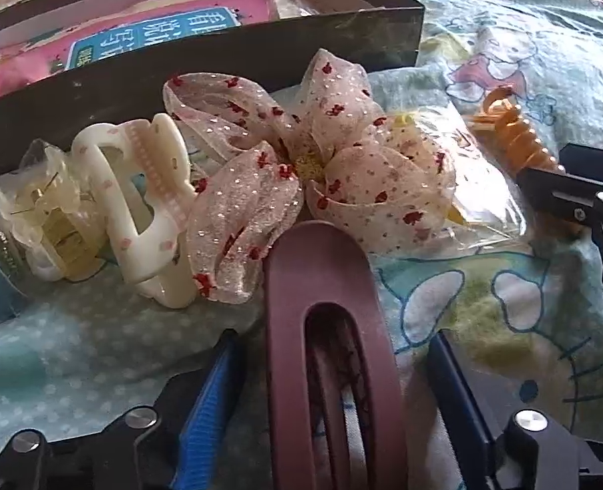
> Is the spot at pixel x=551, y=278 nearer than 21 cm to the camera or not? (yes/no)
Yes
